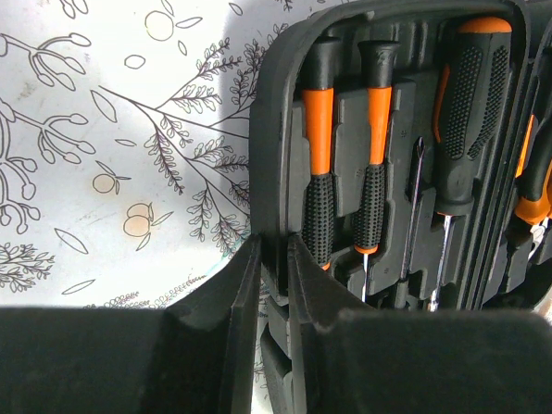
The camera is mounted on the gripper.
required lateral move for the thicker black-handled driver at (474, 78): right
tool tip to the thicker black-handled driver at (474, 78) along axis: 6.0 cm
